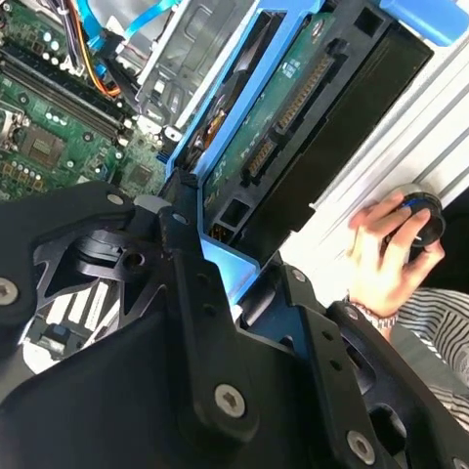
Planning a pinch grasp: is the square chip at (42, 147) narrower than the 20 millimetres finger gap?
no

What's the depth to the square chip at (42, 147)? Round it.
43 centimetres

